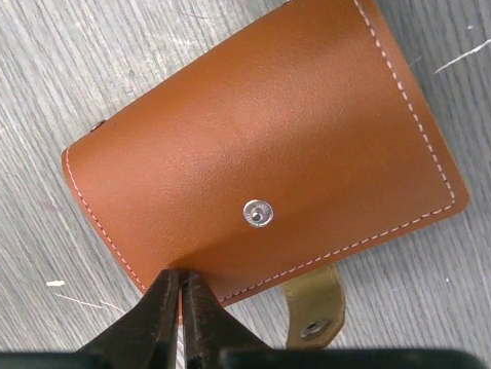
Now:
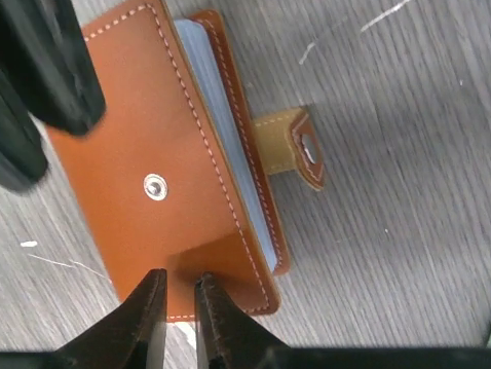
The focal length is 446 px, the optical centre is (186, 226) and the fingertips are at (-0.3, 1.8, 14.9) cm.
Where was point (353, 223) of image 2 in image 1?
[412, 272]
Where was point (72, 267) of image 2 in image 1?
[102, 308]
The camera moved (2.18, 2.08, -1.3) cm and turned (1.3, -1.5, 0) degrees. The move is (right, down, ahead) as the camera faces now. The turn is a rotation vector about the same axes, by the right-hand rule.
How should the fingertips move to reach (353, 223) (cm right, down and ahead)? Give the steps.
Match in image 1: (412, 272)
Lens distortion: small
With the camera's turn undone = (412, 272) rotated by (-1.3, 1.5, 0) degrees = (427, 283)
Parallax in x = 427 - 353 = 74 px
Pixels from centre = 427 - 186 = 241 px
Depth = (focal length × move right - pixels from centre × move ahead) / parallax = (446 × 2.18 - 241 × (-1.3)) / 74 = (972.28 - (-313.3)) / 74 = 1285.58 / 74 = 17.4 cm
Right of the camera = (x - centre x) × depth / focal length = (353 - 186) × 17.4 / 446 = 6.5 cm
Down from the camera = (y - centre y) × depth / focal length = (223 - 226) × 17.4 / 446 = -0.1 cm
From the fingertips = (right, down, depth) - fingertips = (6.5, -0.1, 17.4) - (-0.3, 1.8, 14.9) = (6.8, -1.9, 2.5) cm
Would closing now pinch that exact spot? no
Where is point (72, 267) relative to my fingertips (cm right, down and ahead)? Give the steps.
Match in image 1: (102, 308)
Lens distortion: small
With the camera's turn undone = (102, 308) rotated by (-1.3, 1.5, 0) degrees = (114, 318)
Parallax in y = 318 - 267 = 51 px
Pixels from centre = 318 - 226 = 92 px
Depth = (focal length × move down - pixels from centre × move ahead) / parallax = (446 × 2.08 - 92 × (-1.3)) / 51 = (927.68 - (-119.6)) / 51 = 1047.28 / 51 = 20.5 cm
Right of the camera = (x - centre x) × depth / focal length = (72 - 186) × 20.5 / 446 = -5.2 cm
Down from the camera = (y - centre y) × depth / focal length = (267 - 226) × 20.5 / 446 = 1.9 cm
From the fingertips = (right, down, depth) - fingertips = (-5.2, 1.9, 20.5) - (-0.3, 1.8, 14.9) = (-4.9, 0.1, 5.6) cm
Would closing now pinch that exact spot? no
